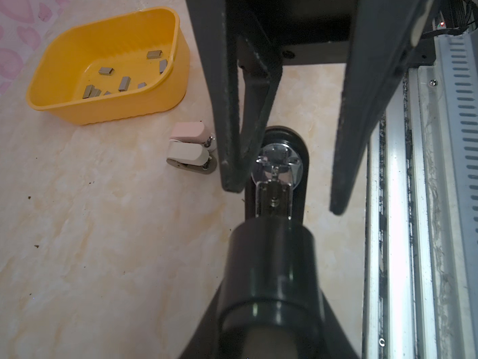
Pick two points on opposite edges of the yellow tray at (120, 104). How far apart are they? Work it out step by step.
Physical size: about 17.2 cm
Edge pixels: (97, 20), (116, 119)
Apparent size = sqrt((116 - 97)^2 + (119 - 20)^2) = 101 px
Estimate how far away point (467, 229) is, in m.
0.23
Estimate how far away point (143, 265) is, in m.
0.28
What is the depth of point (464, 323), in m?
0.21
